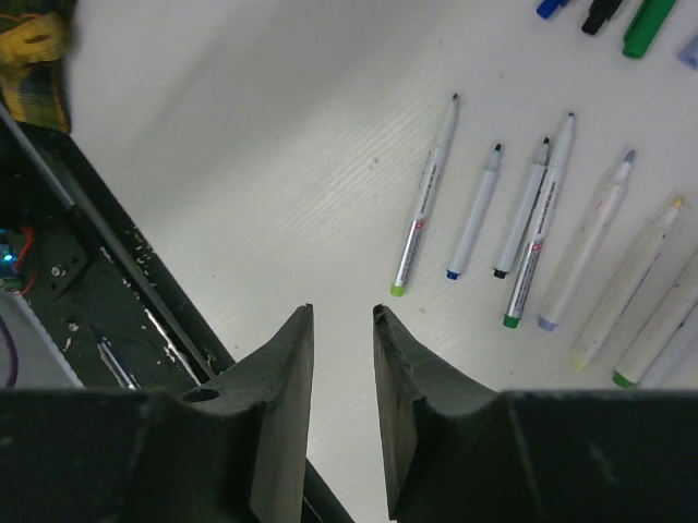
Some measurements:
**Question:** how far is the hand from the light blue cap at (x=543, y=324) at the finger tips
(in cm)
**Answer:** 16.3 centimeters.

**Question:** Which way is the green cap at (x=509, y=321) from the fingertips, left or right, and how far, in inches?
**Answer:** Right 4.0 inches.

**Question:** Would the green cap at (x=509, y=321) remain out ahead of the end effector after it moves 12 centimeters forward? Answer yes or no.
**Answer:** No.

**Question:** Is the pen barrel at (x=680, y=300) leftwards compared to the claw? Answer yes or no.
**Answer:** No.

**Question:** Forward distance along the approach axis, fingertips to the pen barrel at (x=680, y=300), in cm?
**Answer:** 5.0 centimeters.

